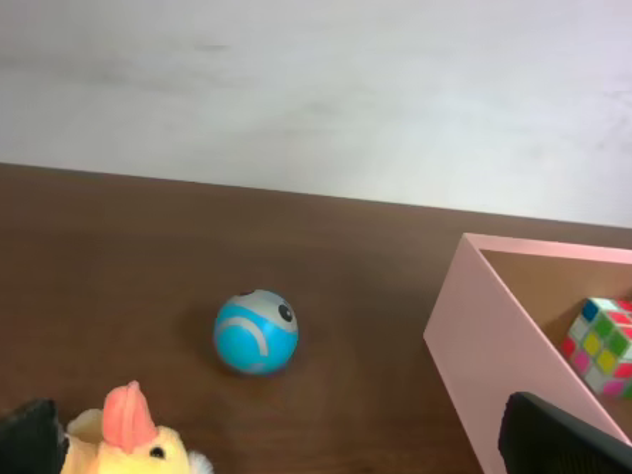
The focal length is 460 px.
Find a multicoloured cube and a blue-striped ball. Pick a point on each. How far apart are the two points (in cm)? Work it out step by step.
Multicoloured cube: at (631, 354), depth ~ 33.7 cm
Blue-striped ball: at (254, 334), depth ~ 29.7 cm
Offset in the image plane ~ 27.6 cm
Depth offset = 33.7 - 29.7 = 4.0 cm
Total distance = sqrt(offset in the image plane**2 + depth offset**2) = sqrt(27.6**2 + 4.0**2) = 27.9 cm
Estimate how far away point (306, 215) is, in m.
0.572
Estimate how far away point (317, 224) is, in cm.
55.2
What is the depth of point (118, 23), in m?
0.512
